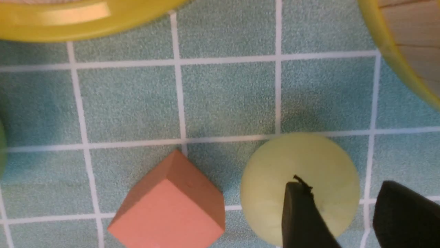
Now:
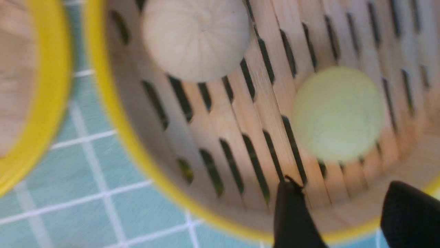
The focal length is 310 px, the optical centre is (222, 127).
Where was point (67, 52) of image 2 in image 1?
out of view
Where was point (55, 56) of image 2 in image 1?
out of view
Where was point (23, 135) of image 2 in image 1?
out of view
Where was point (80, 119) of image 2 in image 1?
out of view
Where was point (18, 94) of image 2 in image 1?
out of view
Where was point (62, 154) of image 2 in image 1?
out of view
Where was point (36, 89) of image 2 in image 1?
out of view
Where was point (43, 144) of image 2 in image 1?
out of view
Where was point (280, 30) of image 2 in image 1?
out of view
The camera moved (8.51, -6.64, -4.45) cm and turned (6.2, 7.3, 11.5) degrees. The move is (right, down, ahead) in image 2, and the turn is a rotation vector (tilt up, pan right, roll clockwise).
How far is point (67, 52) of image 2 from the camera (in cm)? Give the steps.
Same point in image 1: out of view, so can't triangulate
Depth ≈ 17.1 cm
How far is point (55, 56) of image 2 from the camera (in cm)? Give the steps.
Same point in image 1: out of view, so can't triangulate
Depth ≈ 16.6 cm
